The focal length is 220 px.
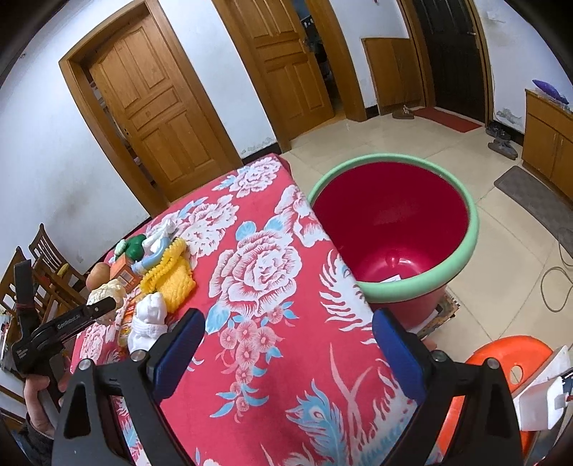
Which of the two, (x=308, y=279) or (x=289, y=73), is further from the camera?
(x=289, y=73)

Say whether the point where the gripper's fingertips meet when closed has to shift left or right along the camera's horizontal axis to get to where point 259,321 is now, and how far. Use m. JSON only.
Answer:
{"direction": "left", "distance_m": 0.027}

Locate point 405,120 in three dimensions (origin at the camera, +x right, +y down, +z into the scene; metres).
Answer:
(1.160, -1.267, 1.662)

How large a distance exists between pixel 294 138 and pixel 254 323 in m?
2.227

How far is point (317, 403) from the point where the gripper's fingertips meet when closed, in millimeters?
77

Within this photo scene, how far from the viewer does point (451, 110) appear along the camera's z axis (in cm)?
160.4

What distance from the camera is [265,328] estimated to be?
188 mm

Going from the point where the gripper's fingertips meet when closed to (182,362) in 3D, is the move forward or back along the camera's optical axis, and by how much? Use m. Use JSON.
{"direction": "back", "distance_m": 0.050}

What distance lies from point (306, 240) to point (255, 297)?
8.3 cm

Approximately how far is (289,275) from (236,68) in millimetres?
1811

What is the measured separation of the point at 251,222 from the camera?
30.5 centimetres

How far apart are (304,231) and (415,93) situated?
8.980ft

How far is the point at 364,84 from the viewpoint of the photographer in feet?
5.339

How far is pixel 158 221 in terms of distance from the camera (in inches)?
17.89

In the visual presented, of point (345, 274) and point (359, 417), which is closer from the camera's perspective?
point (359, 417)

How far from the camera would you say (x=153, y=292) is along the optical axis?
10.08 inches

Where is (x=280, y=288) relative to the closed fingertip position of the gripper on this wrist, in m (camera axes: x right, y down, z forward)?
(-0.008, 0.001, 0.081)

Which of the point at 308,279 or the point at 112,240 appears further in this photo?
the point at 112,240

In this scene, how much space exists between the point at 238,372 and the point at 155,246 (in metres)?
0.274

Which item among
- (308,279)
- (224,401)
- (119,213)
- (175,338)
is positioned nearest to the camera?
(175,338)

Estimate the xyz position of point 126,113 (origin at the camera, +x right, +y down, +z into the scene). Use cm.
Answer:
(-149.4, -125.6, 132.5)

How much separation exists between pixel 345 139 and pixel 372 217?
1.583 metres

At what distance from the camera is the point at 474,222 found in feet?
0.576

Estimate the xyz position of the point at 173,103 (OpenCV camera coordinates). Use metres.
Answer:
(-1.001, -1.275, 1.419)

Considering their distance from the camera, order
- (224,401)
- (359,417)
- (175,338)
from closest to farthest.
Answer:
(175,338)
(359,417)
(224,401)

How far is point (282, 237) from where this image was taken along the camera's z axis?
26.0 centimetres

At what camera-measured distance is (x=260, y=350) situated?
0.174 metres
